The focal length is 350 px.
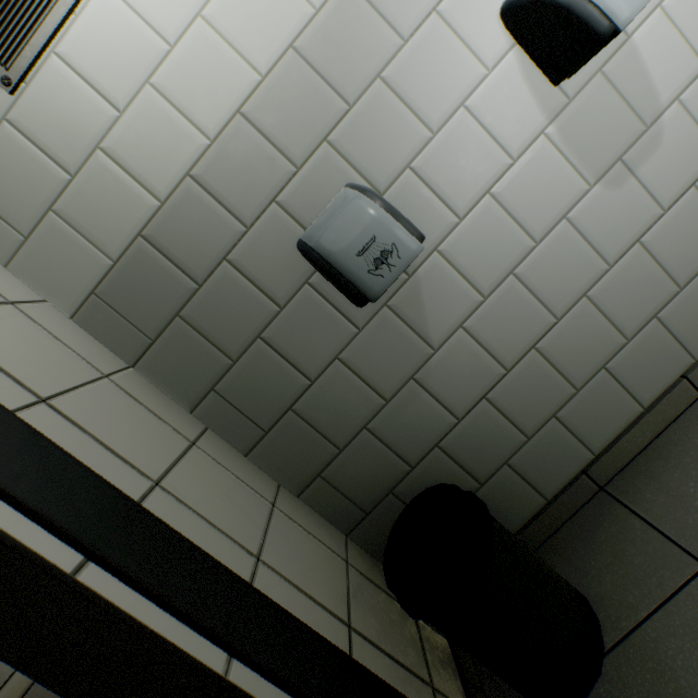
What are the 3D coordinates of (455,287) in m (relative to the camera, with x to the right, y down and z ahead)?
(0.37, -0.21, 1.21)

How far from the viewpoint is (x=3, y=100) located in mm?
1057

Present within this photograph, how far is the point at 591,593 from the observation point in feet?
3.70

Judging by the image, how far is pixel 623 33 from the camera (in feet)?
3.60

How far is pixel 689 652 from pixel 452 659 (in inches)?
26.8

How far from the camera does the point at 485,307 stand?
48.2 inches

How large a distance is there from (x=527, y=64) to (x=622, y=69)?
1.02 feet

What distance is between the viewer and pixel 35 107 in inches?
41.9

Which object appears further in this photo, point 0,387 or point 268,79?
point 268,79

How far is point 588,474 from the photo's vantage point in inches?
52.3

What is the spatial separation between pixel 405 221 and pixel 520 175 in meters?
0.51

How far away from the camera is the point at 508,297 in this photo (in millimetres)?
1222

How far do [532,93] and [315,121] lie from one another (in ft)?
2.29

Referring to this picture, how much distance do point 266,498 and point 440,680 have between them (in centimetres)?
77

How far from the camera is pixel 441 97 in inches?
43.6

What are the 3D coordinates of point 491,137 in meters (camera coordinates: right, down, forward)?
(0.46, -0.68, 1.13)

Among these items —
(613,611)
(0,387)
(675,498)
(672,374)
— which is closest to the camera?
(0,387)

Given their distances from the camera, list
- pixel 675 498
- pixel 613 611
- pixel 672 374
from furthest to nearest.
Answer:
pixel 672 374 → pixel 675 498 → pixel 613 611

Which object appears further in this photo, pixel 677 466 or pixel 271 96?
pixel 677 466

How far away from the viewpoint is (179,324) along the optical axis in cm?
119

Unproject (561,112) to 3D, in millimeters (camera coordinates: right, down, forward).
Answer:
(686, -764, 1129)

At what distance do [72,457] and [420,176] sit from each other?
1.22m
